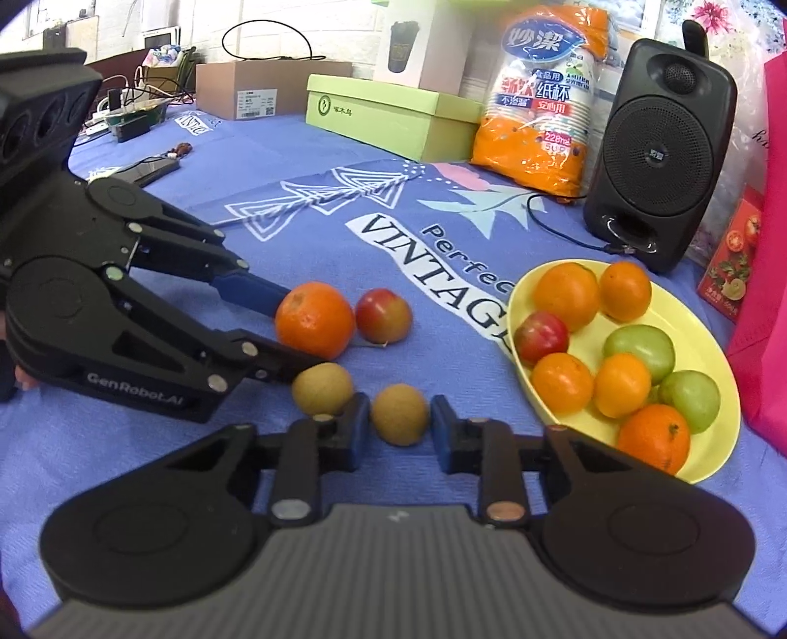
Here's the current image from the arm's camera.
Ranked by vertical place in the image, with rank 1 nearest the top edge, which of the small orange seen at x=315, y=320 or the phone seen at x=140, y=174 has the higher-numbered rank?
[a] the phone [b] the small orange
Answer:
b
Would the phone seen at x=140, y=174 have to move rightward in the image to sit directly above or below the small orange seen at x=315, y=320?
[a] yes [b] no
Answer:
a
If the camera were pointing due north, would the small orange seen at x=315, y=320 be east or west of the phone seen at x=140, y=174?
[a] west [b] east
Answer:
b
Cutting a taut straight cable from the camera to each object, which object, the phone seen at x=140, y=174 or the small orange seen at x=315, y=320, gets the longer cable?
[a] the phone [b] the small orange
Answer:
a
